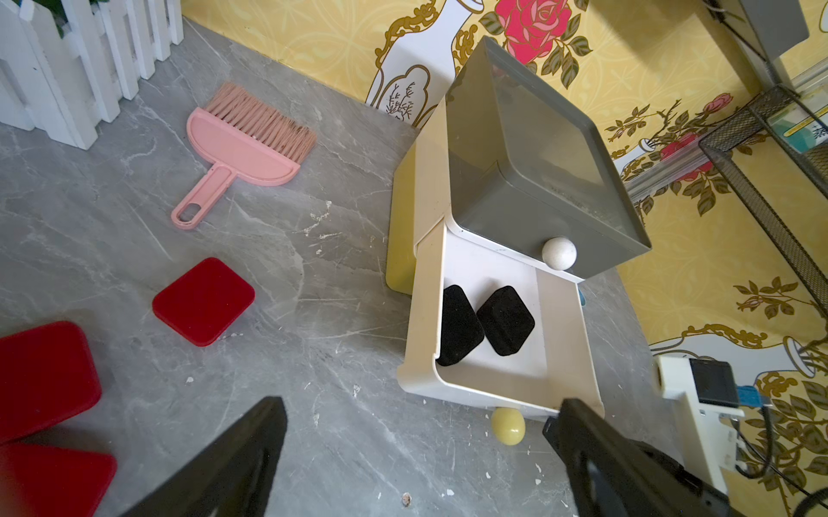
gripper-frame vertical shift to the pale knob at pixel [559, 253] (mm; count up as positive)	-34
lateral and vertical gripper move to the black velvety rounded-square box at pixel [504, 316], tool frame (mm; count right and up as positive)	[+93, -107]
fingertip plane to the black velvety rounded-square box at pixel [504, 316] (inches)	7
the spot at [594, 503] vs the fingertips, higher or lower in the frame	lower
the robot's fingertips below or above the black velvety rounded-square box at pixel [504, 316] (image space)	below
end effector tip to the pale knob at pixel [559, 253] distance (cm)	22
